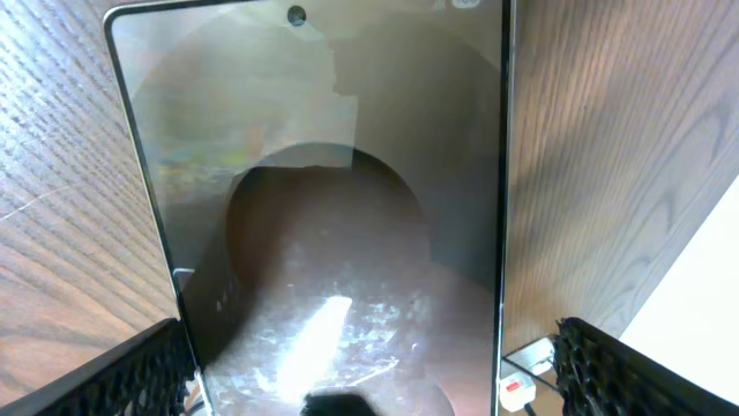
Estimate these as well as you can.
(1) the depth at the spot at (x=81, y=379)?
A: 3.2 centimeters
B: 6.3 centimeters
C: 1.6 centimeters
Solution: B: 6.3 centimeters
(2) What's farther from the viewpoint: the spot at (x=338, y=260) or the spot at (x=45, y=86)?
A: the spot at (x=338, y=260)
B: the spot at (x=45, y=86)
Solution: B: the spot at (x=45, y=86)
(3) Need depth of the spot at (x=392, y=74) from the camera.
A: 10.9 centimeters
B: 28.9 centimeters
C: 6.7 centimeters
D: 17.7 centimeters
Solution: C: 6.7 centimeters
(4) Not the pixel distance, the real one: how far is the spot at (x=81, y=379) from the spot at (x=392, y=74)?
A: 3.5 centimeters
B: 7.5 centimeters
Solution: B: 7.5 centimeters
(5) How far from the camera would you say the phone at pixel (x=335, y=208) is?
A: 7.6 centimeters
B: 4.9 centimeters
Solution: A: 7.6 centimeters
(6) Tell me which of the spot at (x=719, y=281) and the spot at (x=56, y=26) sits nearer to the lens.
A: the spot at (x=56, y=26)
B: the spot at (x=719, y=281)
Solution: A: the spot at (x=56, y=26)
